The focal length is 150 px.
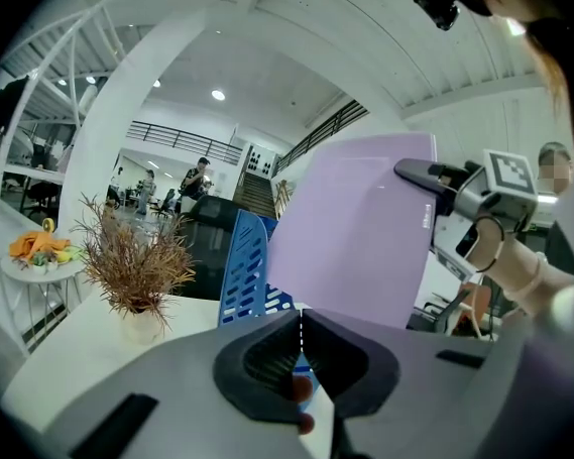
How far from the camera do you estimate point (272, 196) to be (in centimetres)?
553.3

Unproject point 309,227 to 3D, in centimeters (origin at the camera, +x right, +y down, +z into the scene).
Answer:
(3.6, -0.3, 24.3)

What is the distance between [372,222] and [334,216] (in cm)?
5.9

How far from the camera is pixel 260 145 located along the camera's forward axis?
7592mm

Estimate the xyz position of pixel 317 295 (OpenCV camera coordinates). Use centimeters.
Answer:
(4.0, 8.8, 19.1)

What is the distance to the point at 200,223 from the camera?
0.806 meters

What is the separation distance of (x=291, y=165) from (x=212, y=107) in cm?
471.8

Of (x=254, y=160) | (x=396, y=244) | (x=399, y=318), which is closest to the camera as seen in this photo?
(x=399, y=318)

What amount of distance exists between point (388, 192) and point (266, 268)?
22.3cm

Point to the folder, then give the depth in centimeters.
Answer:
(362, 227), 19.1 centimeters

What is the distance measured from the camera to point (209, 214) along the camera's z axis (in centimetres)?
81.5

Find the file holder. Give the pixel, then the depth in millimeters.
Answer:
[241,271], 278 millimeters

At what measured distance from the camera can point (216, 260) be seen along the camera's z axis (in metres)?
0.837

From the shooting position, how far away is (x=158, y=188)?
5347mm

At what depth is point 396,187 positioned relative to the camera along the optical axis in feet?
0.594

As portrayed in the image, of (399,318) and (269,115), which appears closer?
(399,318)

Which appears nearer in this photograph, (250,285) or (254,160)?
(250,285)

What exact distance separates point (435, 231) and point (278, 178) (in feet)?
18.732

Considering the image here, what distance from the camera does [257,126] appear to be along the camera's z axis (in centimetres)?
610.0
